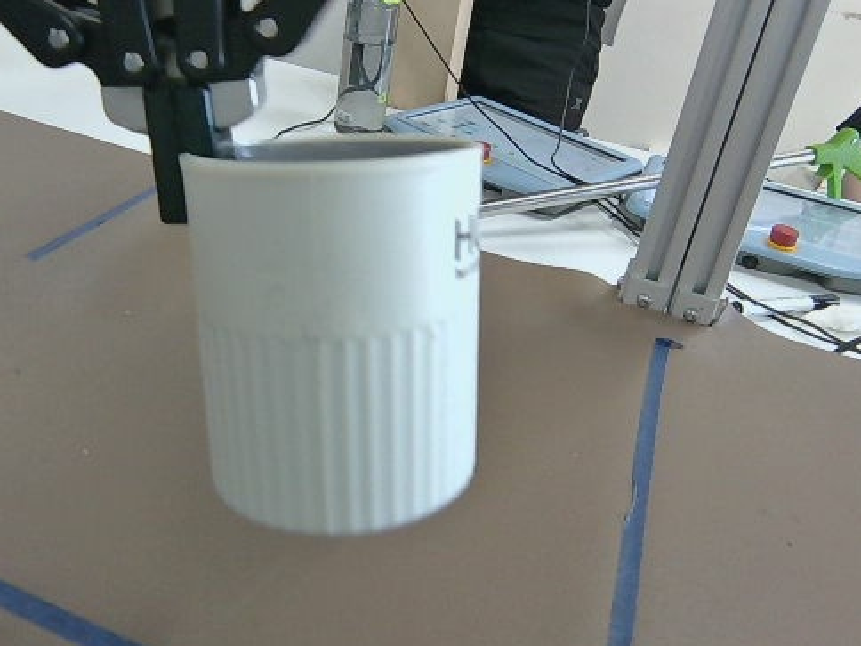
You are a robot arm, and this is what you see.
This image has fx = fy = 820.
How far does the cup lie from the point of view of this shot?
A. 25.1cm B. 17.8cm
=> B
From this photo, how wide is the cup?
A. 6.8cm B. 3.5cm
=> A
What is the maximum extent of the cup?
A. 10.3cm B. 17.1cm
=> A
